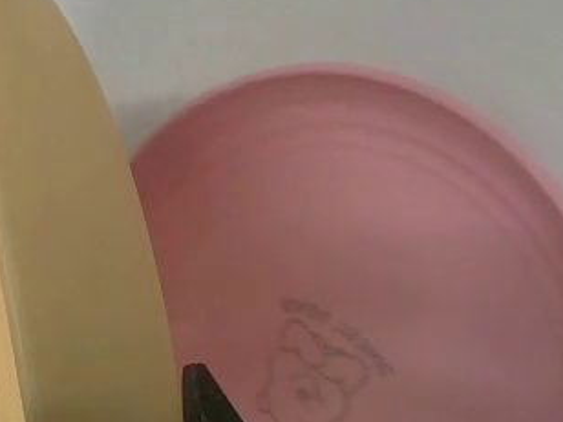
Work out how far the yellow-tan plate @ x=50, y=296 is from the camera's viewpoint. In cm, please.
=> ~8.2cm.
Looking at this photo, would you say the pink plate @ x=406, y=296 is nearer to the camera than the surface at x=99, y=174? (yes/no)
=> No.
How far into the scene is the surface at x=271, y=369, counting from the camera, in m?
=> ~0.233m.
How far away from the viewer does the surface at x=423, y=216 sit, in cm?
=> ~20.9cm.
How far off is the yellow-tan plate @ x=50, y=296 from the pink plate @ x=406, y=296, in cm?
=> ~14.3cm.
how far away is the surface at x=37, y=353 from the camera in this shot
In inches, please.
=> ~3.1in.
